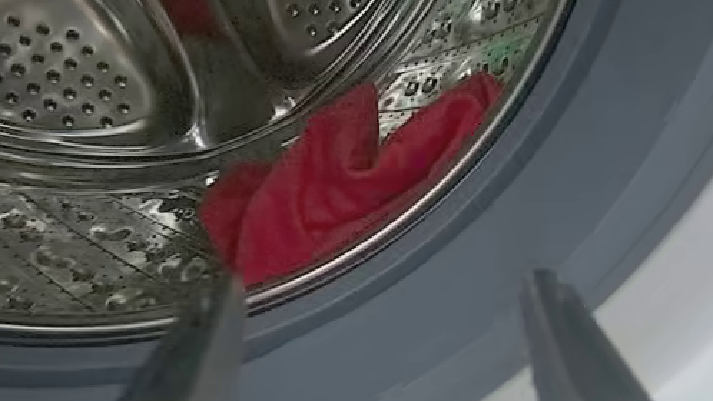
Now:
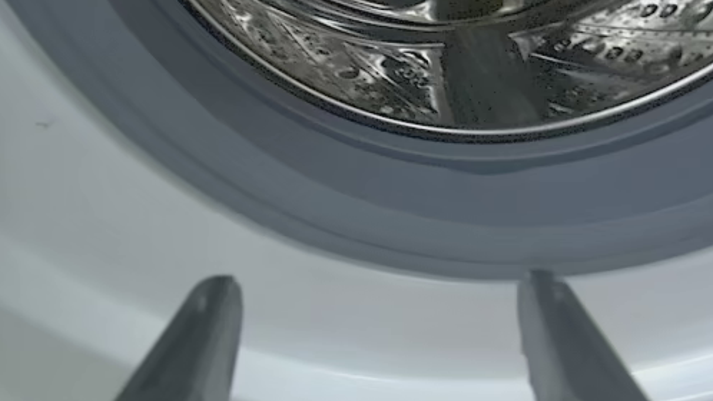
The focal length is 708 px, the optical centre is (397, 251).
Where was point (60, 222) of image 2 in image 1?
out of view
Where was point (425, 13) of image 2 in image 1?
[196, 140]
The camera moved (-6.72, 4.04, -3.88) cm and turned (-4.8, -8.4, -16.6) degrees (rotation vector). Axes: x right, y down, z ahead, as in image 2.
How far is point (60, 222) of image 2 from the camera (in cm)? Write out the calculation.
Same point in image 1: out of view, so can't triangulate
Depth: about 26.2 cm
